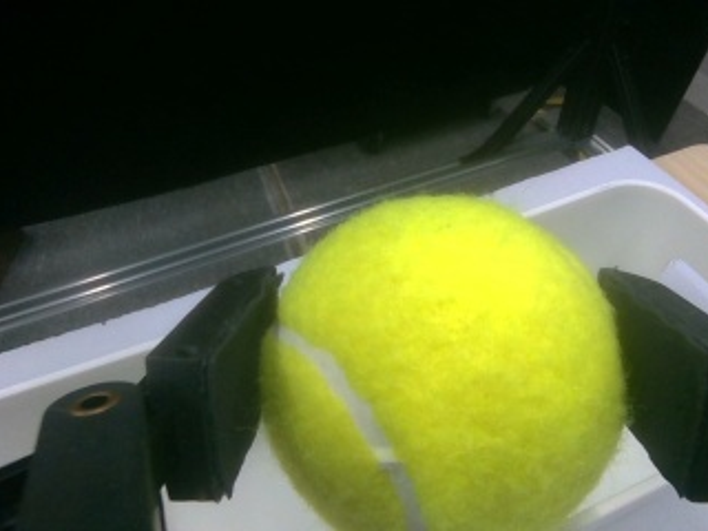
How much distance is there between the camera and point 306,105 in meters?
1.091

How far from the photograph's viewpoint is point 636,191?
0.185 m

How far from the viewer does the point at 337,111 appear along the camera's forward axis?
1135mm

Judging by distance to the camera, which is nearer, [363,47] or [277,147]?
[363,47]

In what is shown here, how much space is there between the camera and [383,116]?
47.20 inches

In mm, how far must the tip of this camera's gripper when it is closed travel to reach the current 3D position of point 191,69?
968

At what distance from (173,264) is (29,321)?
1.067ft

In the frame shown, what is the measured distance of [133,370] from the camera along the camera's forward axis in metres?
0.155

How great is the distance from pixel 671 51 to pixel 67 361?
51.29 inches

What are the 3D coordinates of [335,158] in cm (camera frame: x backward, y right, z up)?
(-146.2, -5.3, 32.4)

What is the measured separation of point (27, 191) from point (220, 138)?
39.2 centimetres

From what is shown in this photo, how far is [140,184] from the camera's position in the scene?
1101 mm

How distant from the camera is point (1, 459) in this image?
0.517 ft

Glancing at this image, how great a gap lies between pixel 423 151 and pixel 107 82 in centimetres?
85.9

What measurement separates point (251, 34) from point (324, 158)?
0.563 m

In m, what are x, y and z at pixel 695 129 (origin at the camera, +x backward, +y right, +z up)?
(-1.445, 1.095, 0.437)

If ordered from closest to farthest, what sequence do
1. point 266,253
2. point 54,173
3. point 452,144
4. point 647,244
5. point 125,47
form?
point 647,244 → point 125,47 → point 54,173 → point 266,253 → point 452,144

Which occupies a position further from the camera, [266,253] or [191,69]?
[266,253]

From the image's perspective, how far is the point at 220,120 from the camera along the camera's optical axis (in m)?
1.043

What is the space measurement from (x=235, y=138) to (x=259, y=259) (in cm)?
30.0

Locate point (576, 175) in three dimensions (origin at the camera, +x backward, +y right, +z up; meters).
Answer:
(-0.340, 0.164, 0.066)

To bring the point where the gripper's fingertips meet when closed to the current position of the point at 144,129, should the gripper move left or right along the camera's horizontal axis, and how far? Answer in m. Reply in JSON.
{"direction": "left", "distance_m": 0.437}

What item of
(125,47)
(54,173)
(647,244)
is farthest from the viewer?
(54,173)

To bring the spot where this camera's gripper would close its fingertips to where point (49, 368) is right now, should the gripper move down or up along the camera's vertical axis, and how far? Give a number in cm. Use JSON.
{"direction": "down", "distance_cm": 4.8}

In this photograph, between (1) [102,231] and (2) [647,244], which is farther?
(1) [102,231]

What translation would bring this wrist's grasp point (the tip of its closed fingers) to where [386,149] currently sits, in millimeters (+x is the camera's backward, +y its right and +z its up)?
(-1361, 83, 363)

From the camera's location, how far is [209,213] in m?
1.340
